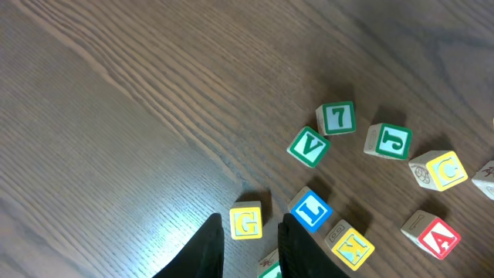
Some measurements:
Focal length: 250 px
Calling sorted(objects, key=lambda o: o.y) on pixel coordinates with y pointing down, which is first, the yellow-faced cube located at (245, 218) or the yellow block located at (444, 167)? Answer: the yellow block
Scanning the image from left to right, is the yellow block located at (444, 167) passed before the yellow-faced cube located at (245, 218)? Answer: no
Numbering the items starting from the image's left edge, which gets number 1, the yellow block located at (444, 167) or the yellow-faced cube located at (245, 218)? Answer: the yellow-faced cube
